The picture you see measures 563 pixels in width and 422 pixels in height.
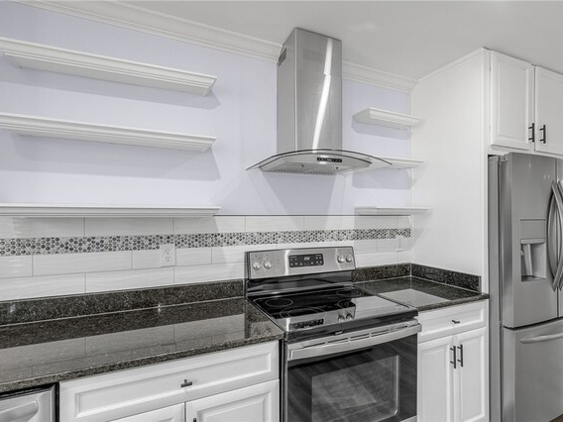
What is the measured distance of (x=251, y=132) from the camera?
2.03 m

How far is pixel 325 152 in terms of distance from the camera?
64.6 inches

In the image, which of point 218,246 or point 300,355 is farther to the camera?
point 218,246

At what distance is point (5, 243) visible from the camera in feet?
5.00

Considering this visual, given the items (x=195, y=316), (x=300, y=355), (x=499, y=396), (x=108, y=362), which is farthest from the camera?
(x=499, y=396)

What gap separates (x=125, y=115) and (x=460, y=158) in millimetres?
2077

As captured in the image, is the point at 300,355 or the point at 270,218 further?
the point at 270,218

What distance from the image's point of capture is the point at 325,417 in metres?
1.43

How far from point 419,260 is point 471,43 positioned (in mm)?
1503

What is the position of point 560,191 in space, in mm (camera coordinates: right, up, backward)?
(1789, 124, -1993)

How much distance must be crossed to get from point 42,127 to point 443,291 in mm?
2306

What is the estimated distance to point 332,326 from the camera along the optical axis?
1.44 meters

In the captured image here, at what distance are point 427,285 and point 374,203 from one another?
27.1 inches

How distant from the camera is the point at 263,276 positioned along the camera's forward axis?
1898mm

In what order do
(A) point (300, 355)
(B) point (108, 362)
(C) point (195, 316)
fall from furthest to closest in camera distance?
(C) point (195, 316)
(A) point (300, 355)
(B) point (108, 362)

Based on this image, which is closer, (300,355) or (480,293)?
(300,355)

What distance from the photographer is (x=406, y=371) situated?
162 centimetres

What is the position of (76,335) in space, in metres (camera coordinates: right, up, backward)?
(-0.84, -0.51, -1.36)

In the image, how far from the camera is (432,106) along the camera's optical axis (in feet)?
7.73

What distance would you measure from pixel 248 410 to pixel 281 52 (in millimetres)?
1930

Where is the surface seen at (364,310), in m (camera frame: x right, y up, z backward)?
(0.42, -0.51, -1.63)

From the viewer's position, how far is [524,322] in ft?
6.11

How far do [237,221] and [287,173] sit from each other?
464mm
